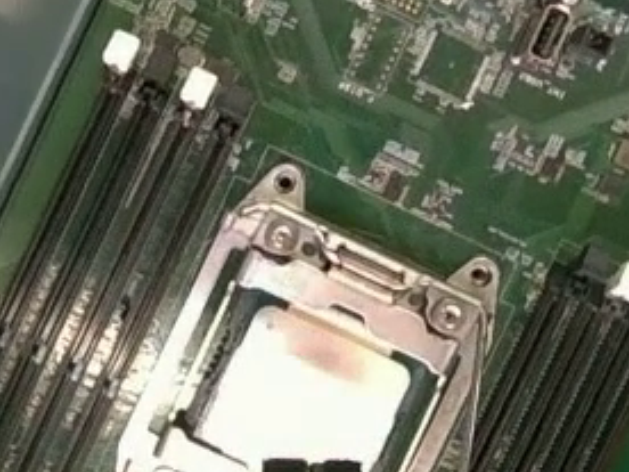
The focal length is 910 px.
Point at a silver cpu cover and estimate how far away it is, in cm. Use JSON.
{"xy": [313, 347], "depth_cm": 22.5}
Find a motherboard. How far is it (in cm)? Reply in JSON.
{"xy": [397, 185], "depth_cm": 23.3}
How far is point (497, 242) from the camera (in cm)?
23.3
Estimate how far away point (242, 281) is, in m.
0.227
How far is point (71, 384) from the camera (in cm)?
23.1
